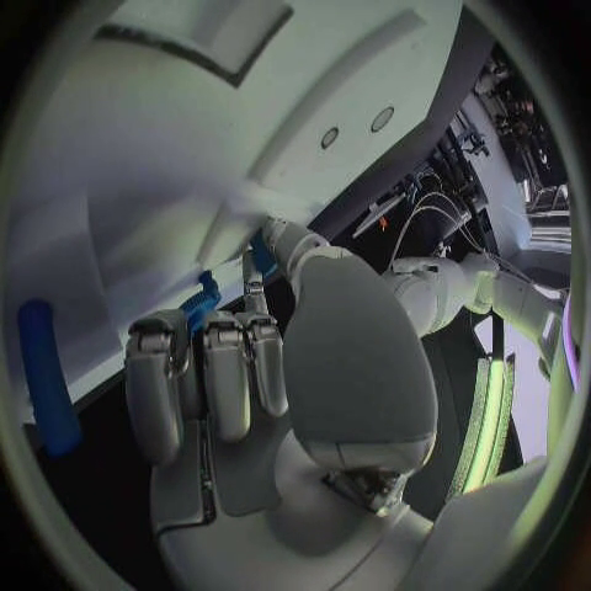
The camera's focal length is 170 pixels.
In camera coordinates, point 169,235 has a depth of 2.8 in.
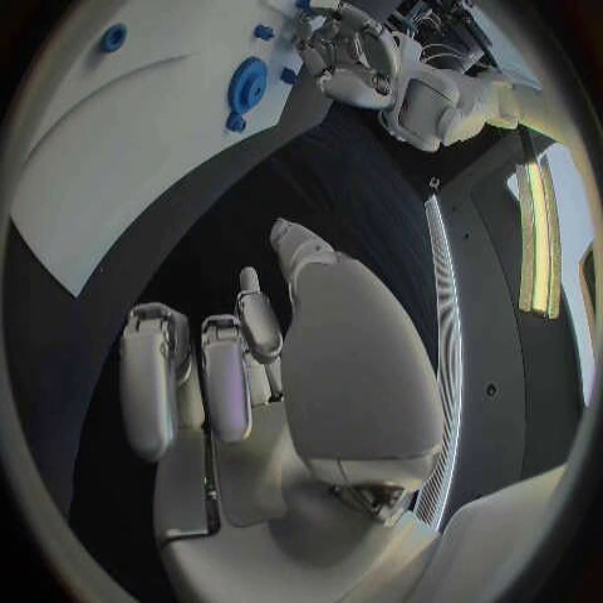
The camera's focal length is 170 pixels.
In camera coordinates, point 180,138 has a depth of 4.7 in.
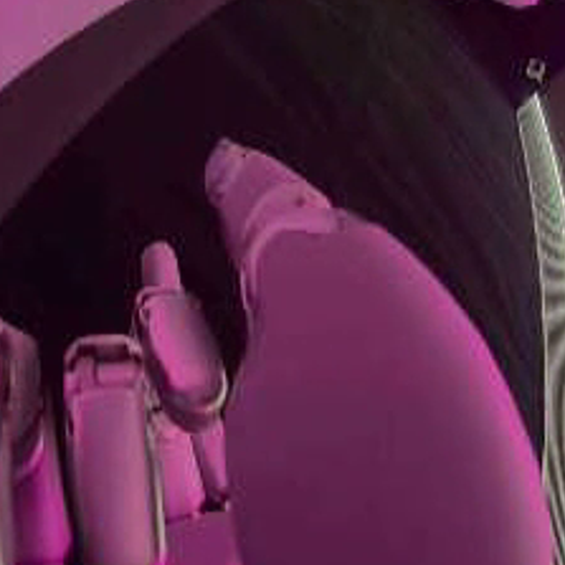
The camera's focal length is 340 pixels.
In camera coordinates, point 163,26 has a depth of 12.5 in.
